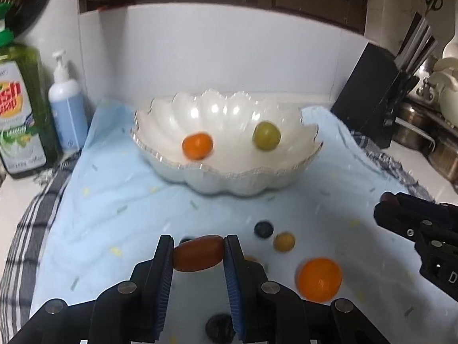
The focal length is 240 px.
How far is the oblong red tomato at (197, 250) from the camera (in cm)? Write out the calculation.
True span ≈ 1.7 cm
Edges: (195, 238), (202, 270)
Apparent span = √((202 − 195)² + (270 − 238)²) = 33 px
Depth = focal length × true span / apparent span = 240 × 1.7 / 33 = 12.4 cm
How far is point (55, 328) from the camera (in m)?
0.051
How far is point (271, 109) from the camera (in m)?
0.436
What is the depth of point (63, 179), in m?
0.329
